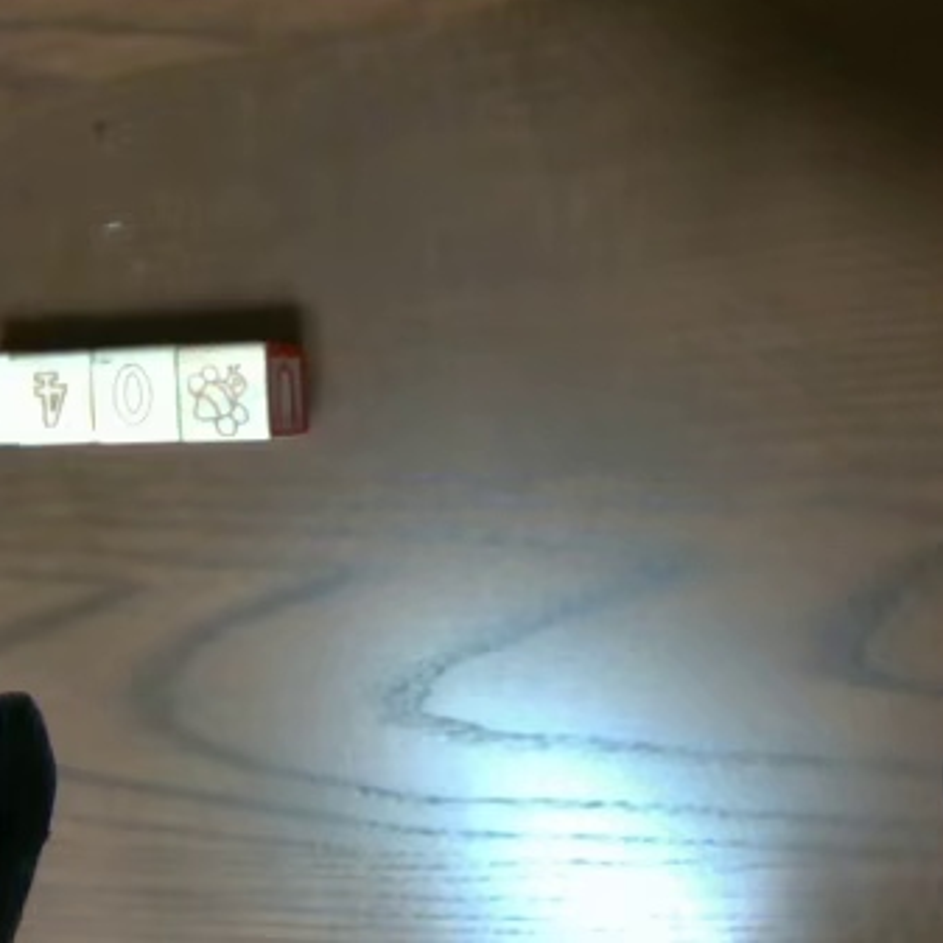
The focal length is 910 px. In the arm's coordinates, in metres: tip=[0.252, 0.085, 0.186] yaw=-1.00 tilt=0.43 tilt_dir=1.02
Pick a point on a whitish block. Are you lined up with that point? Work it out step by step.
Whitish block: at (132, 370)
Where the gripper would land: (604, 523)
Gap right in the image ≈ -0.146 m
Gap up in the image ≈ 0.047 m
Image right, in the arm's axes = (cos(yaw), sin(yaw)) = (cos(-1.00), sin(-1.00)) = (0.540, -0.841)
Image up, in the arm's axes = (-sin(yaw), cos(yaw)) = (0.841, 0.540)
Move = gap right × image right + gap up × image up = -0.146 × (0.540, -0.841) + 0.047 × (0.841, 0.540) = (-0.039, 0.148) m
Goal = tip + move = (0.252, 0.085) + (-0.039, 0.148) = (0.213, 0.233) m
Length of the move = √((-0.039)² + 0.148²) = 0.153 m
Lined up (within 0.02 m)? 0.153 ≥ 0.02, so no
